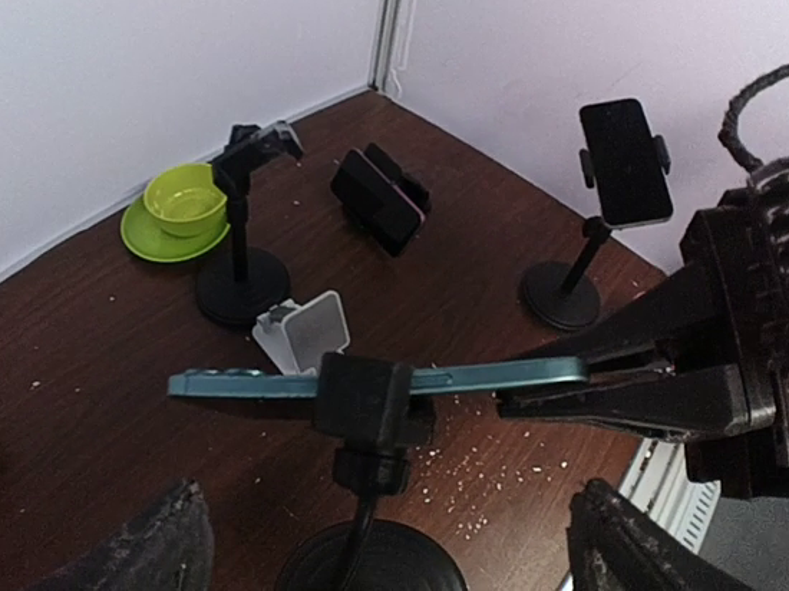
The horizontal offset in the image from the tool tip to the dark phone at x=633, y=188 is twenty-three centimetres to the right.
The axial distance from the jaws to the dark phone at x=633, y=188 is thirty-four centimetres.
